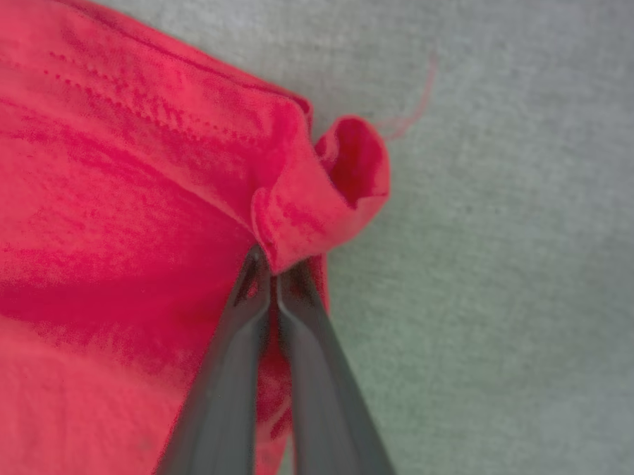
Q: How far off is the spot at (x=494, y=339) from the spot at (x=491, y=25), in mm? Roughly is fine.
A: approx. 78 millimeters
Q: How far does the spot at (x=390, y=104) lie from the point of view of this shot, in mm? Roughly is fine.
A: approx. 78 millimeters
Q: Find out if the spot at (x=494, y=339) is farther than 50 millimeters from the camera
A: yes
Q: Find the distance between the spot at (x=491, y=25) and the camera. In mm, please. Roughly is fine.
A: approx. 77 millimeters
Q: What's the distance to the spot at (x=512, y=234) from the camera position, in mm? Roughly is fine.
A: approx. 92 millimeters
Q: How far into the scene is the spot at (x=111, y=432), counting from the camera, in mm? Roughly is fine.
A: approx. 101 millimeters
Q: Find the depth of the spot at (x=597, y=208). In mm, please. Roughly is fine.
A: approx. 93 millimeters
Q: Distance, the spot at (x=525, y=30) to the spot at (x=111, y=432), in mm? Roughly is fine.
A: approx. 157 millimeters
